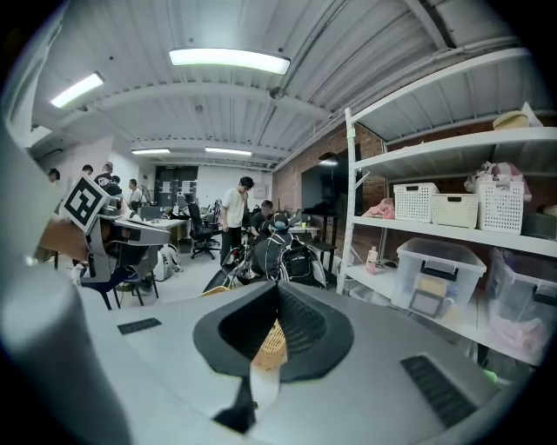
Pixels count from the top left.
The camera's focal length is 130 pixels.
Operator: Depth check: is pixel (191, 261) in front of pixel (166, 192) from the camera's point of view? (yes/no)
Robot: Yes.
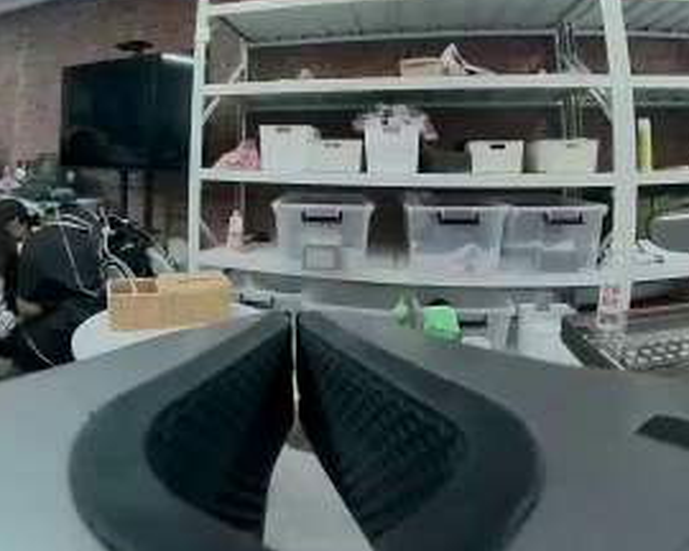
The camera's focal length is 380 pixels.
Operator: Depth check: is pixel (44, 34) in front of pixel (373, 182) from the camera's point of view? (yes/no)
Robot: No.
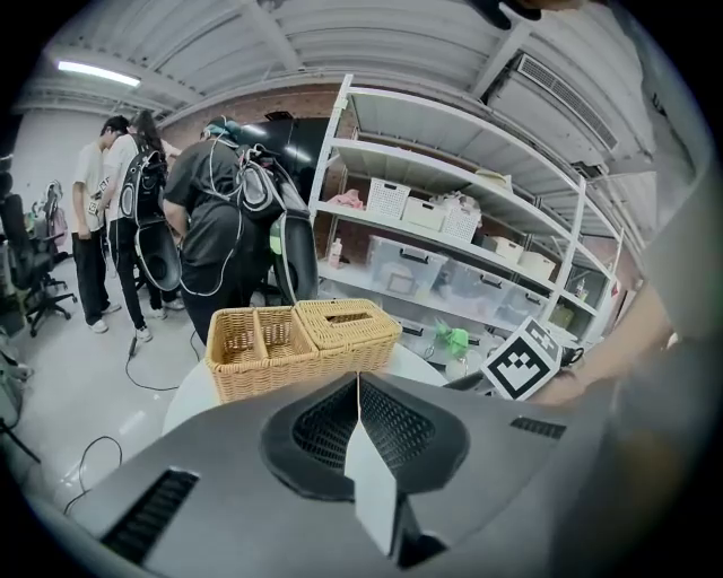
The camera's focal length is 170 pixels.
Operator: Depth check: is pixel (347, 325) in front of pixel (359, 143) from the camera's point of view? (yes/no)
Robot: Yes.
